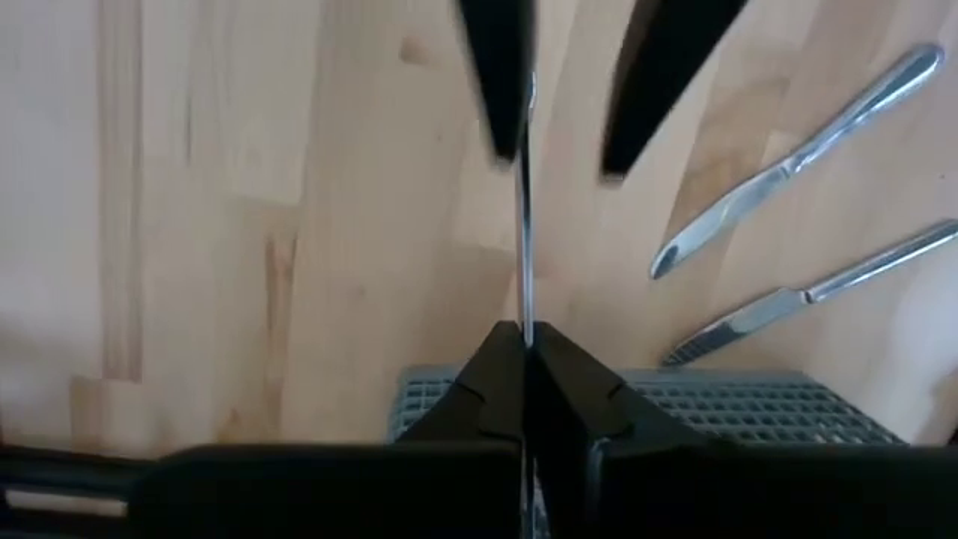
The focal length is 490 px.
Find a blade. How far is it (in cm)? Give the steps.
Position in the image: (786, 300)
Endpoints: (662, 362), (802, 292)
Size in the image = sqrt((802 - 662)^2 + (362 - 292)^2) = 157 px
Physical size: about 10.9 cm
Distance = focal length * physical size / size in the image = 490 * 10.9 / 157 = 34.0 cm
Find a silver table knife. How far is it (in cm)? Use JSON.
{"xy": [919, 65], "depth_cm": 29.8}
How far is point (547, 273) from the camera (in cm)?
32.6
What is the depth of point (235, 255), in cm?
30.8
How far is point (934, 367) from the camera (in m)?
0.369
